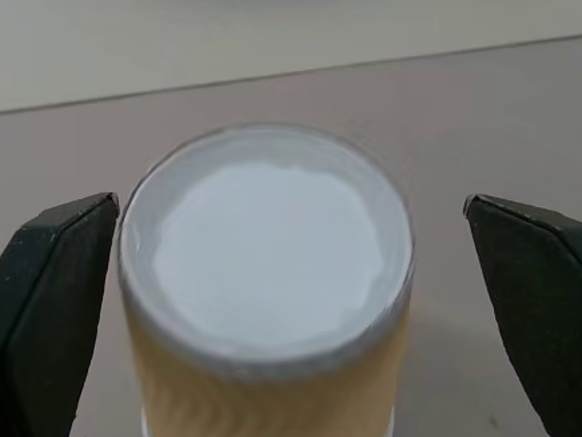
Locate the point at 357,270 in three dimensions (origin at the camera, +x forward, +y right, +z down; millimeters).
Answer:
(94, 11, 9)

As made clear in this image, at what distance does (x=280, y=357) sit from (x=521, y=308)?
0.039 metres

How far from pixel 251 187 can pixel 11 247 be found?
0.047 metres

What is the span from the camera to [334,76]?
26.3 centimetres

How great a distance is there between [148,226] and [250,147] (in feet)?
0.092

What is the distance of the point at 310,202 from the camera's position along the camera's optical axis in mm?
102

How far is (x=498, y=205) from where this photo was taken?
3.76 inches

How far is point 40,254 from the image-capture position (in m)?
0.069

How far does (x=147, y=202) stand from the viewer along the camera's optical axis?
0.326 feet

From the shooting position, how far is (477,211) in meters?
0.102

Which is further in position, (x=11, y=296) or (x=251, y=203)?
(x=251, y=203)

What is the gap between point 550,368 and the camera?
3.15 inches

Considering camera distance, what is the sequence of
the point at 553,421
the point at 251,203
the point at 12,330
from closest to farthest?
1. the point at 12,330
2. the point at 553,421
3. the point at 251,203

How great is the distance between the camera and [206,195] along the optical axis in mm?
102

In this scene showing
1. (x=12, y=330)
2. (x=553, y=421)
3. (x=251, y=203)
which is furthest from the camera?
(x=251, y=203)

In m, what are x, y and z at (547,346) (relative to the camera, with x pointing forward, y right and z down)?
(0.081, 0.037, 0.019)

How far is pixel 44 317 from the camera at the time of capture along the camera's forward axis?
66 millimetres

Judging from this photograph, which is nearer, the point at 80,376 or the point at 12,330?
the point at 12,330

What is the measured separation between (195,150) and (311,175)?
0.082 feet

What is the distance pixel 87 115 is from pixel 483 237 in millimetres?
204

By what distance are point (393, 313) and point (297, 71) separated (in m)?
0.196

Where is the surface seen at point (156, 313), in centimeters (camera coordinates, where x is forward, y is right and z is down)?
(8.4, -2.1, 1.5)
